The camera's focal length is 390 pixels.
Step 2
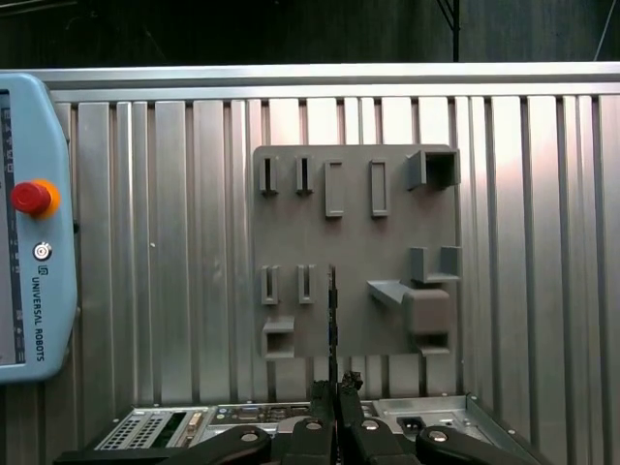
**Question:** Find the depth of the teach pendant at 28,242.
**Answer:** 35.7 cm

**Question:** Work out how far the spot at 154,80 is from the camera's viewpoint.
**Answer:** 39.6 cm

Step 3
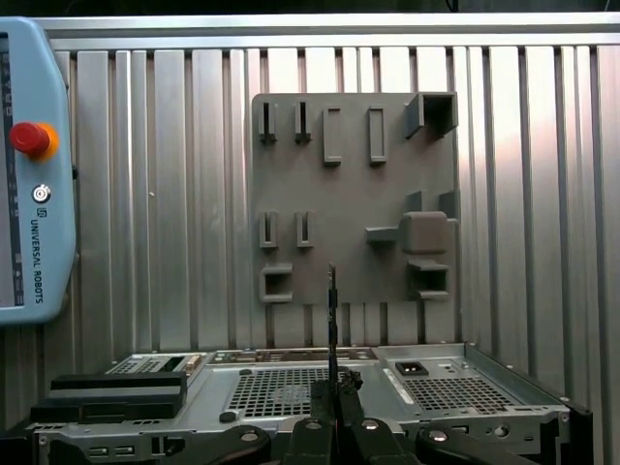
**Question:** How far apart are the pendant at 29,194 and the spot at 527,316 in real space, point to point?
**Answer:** 51.4 cm

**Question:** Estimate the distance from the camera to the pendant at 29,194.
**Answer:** 35.8 cm

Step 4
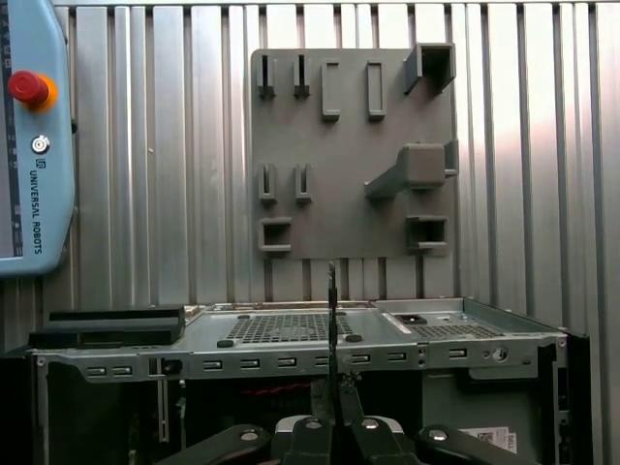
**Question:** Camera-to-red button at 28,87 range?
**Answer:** 34.1 cm

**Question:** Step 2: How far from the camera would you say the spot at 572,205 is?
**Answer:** 40.8 cm

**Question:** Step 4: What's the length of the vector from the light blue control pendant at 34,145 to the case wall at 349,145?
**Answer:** 30.2 cm

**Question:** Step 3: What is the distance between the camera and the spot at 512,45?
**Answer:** 41.0 cm

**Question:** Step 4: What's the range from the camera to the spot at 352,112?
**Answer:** 39.5 cm

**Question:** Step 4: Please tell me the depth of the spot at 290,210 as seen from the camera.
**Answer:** 39.3 cm

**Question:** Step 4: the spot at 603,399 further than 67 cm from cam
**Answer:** no

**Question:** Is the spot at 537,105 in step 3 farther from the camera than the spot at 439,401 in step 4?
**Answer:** yes

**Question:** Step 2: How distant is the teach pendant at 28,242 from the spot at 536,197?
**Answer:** 51.1 cm

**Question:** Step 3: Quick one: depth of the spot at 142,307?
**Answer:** 39.4 cm

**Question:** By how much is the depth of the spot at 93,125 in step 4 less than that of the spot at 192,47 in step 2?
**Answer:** 81.6 cm

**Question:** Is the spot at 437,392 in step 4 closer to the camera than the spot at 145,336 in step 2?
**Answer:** yes

